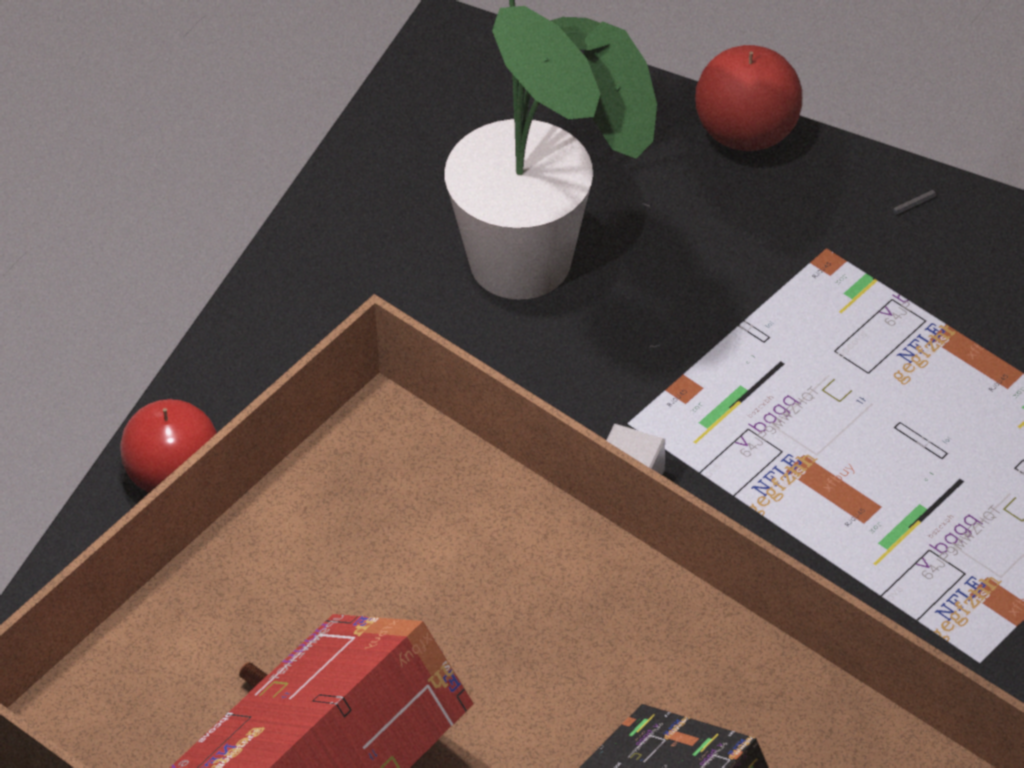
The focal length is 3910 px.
<question>Which of the surface at x=246, y=184 and the surface at x=468, y=282 is at the greater distance from the camera?
Options: the surface at x=246, y=184 | the surface at x=468, y=282</question>
<answer>the surface at x=246, y=184</answer>
<question>Which of the surface at x=42, y=520 and the surface at x=926, y=624 is at the greater distance from the camera?
Options: the surface at x=926, y=624 | the surface at x=42, y=520</question>
<answer>the surface at x=42, y=520</answer>
<question>Which of the surface at x=821, y=111 and the surface at x=588, y=749 is at the greater distance from the camera?
Options: the surface at x=821, y=111 | the surface at x=588, y=749</question>
<answer>the surface at x=821, y=111</answer>
<question>Find out if the surface at x=269, y=482 is farther than 1 meter from the camera
Options: Yes | No</question>
<answer>Yes</answer>
<question>Say how far the surface at x=468, y=282 is from the surface at x=821, y=111.
Options: 1.18 meters | 0.47 meters | 1.87 meters | 0.74 meters</question>
<answer>1.18 meters</answer>
<question>Could you tell me how far apart the surface at x=269, y=482 and the surface at x=926, y=624 really are?
Options: 0.20 meters | 0.44 meters</question>
<answer>0.44 meters</answer>
